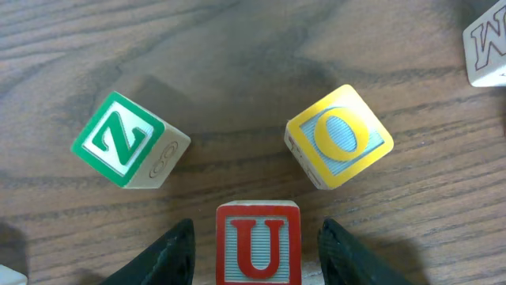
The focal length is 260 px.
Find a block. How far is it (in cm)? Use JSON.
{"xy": [130, 146], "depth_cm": 9.9}
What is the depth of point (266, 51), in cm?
13.3
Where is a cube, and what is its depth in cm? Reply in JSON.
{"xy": [257, 224], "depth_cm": 9.2}
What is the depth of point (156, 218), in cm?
12.4
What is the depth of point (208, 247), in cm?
12.0
